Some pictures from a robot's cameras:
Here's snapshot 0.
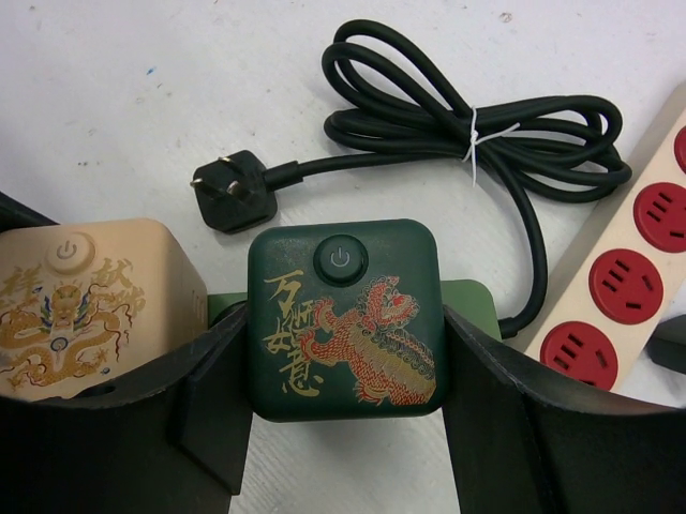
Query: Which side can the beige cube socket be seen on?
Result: Left.
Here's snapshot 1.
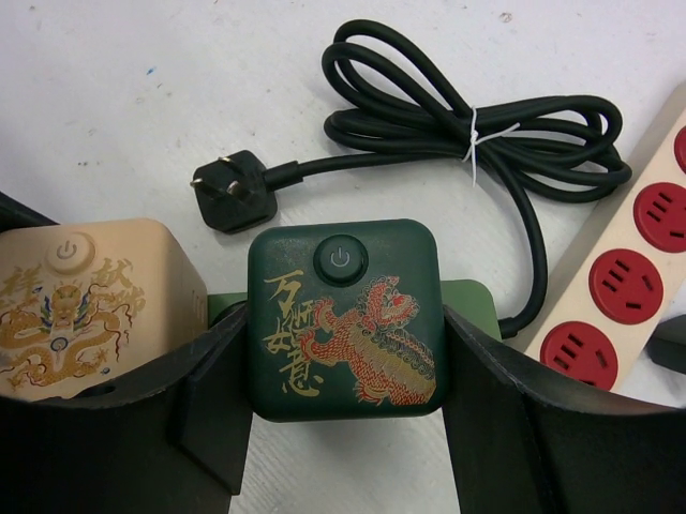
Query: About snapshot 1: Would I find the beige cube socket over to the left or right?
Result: Left.
